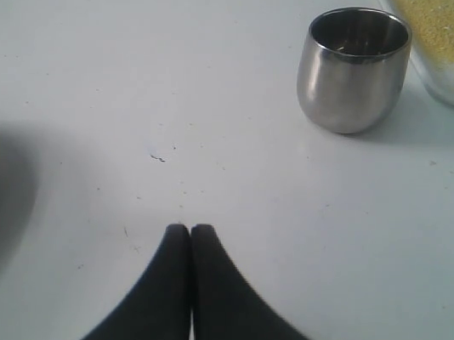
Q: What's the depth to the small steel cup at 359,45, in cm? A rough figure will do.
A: About 33 centimetres.
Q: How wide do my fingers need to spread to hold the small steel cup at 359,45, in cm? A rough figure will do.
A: About 7 centimetres.
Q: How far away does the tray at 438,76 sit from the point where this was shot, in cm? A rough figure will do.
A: About 37 centimetres.
